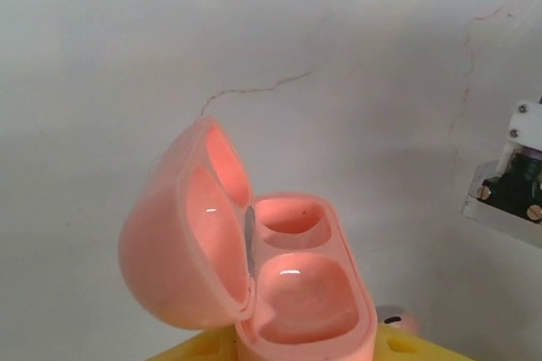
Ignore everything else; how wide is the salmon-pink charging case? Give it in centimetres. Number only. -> 4.2
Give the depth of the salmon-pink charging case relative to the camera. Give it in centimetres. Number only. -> 7.8
